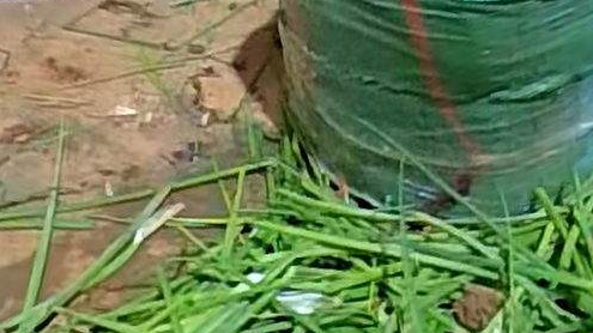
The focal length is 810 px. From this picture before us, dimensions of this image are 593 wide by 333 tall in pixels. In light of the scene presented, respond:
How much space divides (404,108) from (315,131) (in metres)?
0.145

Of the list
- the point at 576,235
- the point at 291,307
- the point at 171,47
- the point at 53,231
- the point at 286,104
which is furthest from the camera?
the point at 171,47

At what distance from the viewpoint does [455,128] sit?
0.583m

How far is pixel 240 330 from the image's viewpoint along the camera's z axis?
1.774 ft

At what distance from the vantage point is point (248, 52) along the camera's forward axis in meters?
0.820

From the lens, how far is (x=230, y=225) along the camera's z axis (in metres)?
0.652

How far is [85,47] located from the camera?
33.01 inches

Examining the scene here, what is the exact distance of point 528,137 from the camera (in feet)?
1.927

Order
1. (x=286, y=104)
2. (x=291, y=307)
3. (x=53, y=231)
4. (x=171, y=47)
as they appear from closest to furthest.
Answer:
(x=291, y=307) < (x=53, y=231) < (x=286, y=104) < (x=171, y=47)

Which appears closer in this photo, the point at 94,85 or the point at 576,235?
the point at 576,235

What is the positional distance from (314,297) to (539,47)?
0.732ft

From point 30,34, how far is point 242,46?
227mm

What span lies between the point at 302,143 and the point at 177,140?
11.4 cm

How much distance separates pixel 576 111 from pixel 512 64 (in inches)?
3.48

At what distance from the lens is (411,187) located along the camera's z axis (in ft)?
2.065

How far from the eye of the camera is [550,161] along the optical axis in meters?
0.613

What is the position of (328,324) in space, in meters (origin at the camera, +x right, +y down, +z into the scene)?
(0.021, 0.103, 0.537)

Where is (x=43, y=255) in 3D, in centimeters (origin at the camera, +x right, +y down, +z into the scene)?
(-19.9, 7.0, 64.2)

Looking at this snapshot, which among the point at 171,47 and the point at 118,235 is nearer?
the point at 118,235

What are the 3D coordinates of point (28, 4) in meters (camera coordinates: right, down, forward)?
(-0.301, -0.182, 0.898)

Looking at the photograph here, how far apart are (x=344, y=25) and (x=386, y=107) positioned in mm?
67

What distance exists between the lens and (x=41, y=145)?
73.1 centimetres

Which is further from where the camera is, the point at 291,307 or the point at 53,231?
the point at 53,231
